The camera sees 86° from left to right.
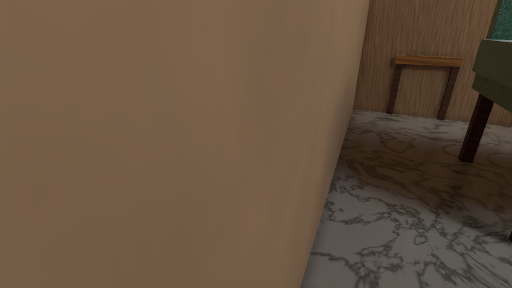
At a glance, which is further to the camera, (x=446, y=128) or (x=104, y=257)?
(x=446, y=128)

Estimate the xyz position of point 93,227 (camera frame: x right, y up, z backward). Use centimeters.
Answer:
(-6.3, -3.2, -10.7)

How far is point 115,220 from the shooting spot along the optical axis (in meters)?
0.12

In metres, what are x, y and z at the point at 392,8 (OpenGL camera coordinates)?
(1.121, 1.113, -2.270)

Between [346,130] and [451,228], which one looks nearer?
[451,228]

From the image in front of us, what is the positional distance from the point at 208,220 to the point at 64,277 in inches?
4.12

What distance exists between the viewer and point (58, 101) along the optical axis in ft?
0.29

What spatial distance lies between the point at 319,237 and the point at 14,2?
107.9 cm

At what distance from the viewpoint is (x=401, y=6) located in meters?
2.24

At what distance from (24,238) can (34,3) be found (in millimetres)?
69

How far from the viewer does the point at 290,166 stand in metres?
0.43

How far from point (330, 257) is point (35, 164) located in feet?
3.26

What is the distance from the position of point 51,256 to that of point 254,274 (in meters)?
0.28

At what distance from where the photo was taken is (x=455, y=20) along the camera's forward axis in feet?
7.04

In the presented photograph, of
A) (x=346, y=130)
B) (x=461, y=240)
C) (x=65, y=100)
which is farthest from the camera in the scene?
(x=346, y=130)

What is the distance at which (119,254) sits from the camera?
12.2 cm

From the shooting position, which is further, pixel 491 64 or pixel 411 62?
pixel 411 62

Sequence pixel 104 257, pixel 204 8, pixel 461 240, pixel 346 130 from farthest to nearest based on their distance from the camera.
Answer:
pixel 346 130 > pixel 461 240 > pixel 204 8 > pixel 104 257

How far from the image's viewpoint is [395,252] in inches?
38.19

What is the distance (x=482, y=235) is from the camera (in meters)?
1.06

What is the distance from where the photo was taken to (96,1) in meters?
0.09

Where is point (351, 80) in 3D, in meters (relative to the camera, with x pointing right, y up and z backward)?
(0.572, 0.380, -1.655)

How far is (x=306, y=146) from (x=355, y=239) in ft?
2.17
